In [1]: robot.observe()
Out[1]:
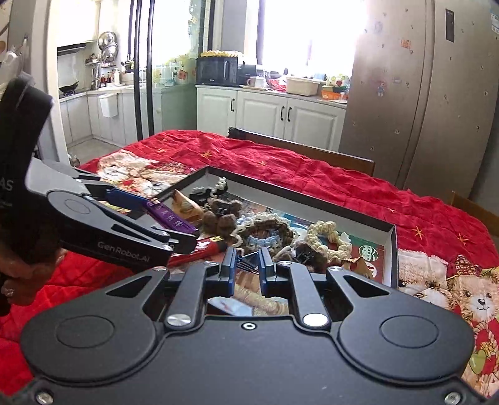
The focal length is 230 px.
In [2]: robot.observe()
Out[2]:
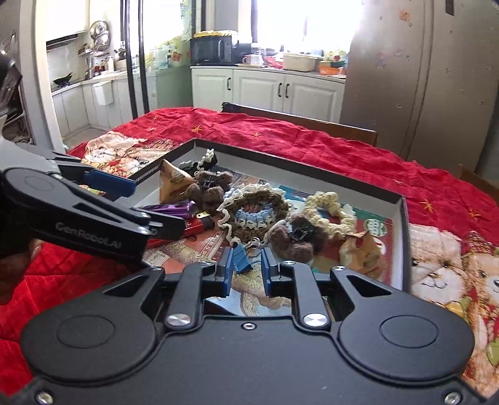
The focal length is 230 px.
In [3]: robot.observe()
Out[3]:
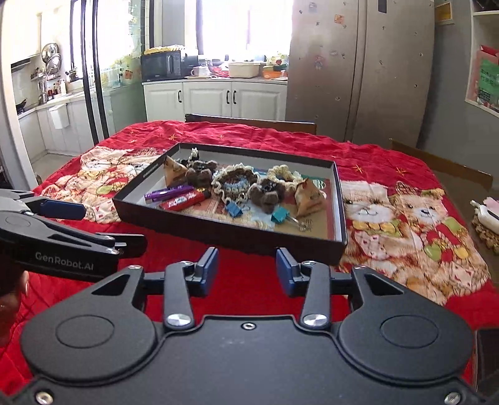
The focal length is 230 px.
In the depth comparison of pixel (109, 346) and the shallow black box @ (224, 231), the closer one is pixel (109, 346).
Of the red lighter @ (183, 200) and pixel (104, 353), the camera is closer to pixel (104, 353).
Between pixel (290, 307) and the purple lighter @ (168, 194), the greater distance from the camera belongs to the purple lighter @ (168, 194).
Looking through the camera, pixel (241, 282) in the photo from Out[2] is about 19.3 cm away.
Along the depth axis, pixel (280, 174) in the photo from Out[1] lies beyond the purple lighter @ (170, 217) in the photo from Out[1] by 23.4 cm.
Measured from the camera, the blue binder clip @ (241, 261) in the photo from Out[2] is 20.3 cm away.
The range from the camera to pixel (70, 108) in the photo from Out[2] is 254.4 cm.
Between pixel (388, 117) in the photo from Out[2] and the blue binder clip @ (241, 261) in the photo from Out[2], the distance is 121.6 cm.
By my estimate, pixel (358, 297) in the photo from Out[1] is 6.3 cm from the camera.
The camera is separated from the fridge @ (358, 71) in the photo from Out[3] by 110.5 cm.
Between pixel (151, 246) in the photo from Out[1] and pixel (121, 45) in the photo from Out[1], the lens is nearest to pixel (151, 246) in the photo from Out[1].
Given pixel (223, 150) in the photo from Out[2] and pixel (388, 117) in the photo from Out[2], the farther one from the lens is pixel (388, 117) in the photo from Out[2].
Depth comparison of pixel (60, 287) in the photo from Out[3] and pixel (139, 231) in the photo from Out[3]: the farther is pixel (139, 231) in the photo from Out[3].
